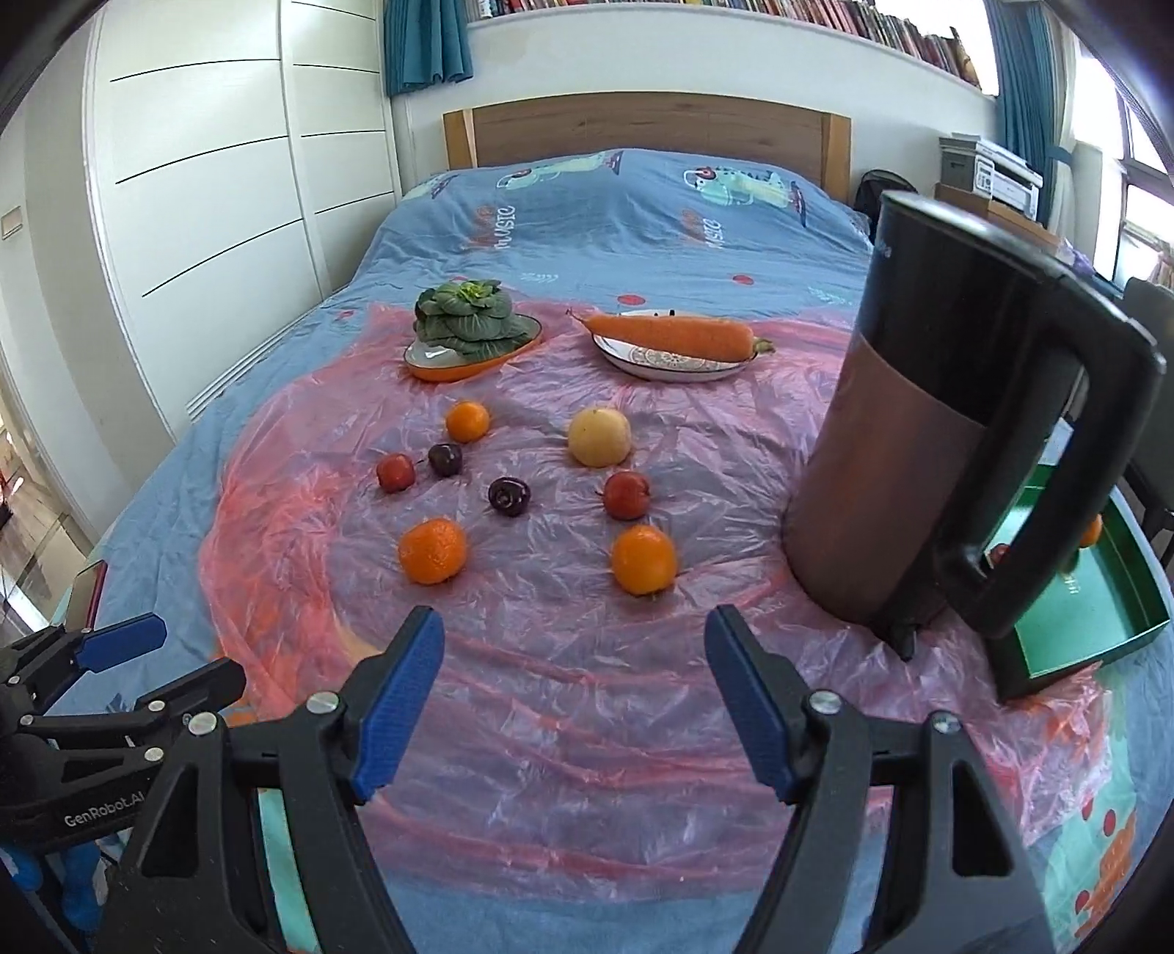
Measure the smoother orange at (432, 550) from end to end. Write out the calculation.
Physical size ≈ 3.9 cm
Opposite edges: (421, 523), (445, 580)
Size in the image = √((445 − 421)² + (580 − 523)²) = 62 px
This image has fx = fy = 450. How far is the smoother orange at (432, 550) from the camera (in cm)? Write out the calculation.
Distance from the camera = focal length × physical size / size in the image = 450 × 3.9 / 62 = 28.3 cm
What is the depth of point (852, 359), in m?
0.202
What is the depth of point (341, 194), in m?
1.170
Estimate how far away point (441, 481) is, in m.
0.358
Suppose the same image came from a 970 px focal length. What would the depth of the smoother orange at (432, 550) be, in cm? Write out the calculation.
Distance from the camera = focal length × physical size / size in the image = 970 × 3.9 / 62 = 61.0 cm
